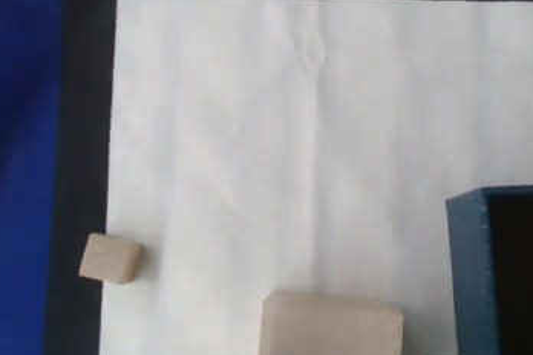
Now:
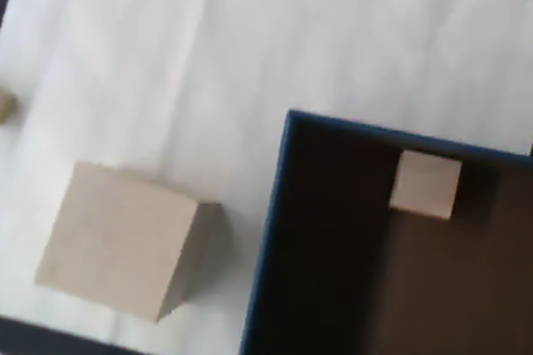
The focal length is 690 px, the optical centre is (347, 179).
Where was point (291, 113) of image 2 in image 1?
[482, 191]
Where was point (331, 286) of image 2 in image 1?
out of view
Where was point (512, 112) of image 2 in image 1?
out of view
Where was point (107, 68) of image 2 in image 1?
[233, 190]
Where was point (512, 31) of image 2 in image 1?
out of view
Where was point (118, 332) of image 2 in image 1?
out of view
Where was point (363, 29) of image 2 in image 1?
[486, 83]
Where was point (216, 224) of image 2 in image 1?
hidden
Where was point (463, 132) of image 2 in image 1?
out of view
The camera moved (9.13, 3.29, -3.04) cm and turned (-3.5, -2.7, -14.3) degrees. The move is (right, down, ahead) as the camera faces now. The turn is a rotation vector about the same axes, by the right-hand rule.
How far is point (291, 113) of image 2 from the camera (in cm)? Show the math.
In image 1: (482, 191)
Lens distortion: small
Without the rotation = (482, 191) rotated by (3.5, 2.7, 14.3) degrees = (514, 187)
Disparity in x = 514 - 291 = 223 px
Pixels from centre = 514 - 347 = 167 px
Depth = (focal length * move right - pixels from centre * move ahead) / disparity = (690 * 9.13 - 167 * (-3.04)) / 223 = (6299.7 - (-507.68)) / 223 = 6807.38 / 223 = 30.5 cm
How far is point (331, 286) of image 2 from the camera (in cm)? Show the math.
In image 1: out of view, so can't triangulate
Depth ≈ 37.2 cm
